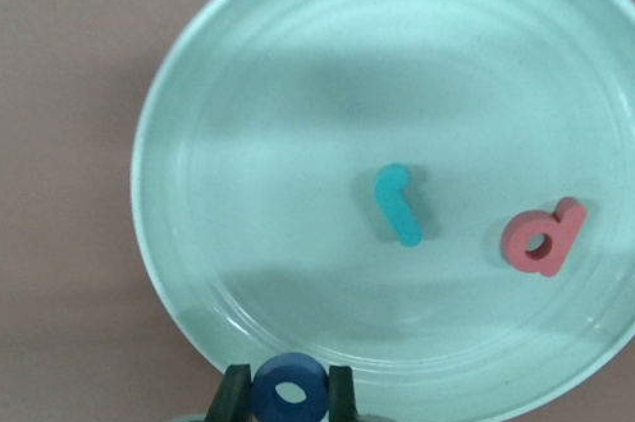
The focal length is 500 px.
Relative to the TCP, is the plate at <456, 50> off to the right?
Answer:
Yes.
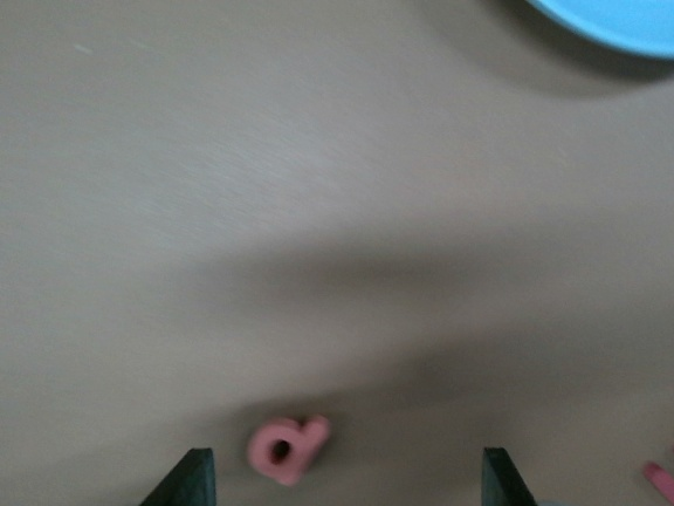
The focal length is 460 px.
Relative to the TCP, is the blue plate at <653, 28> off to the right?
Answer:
Yes.
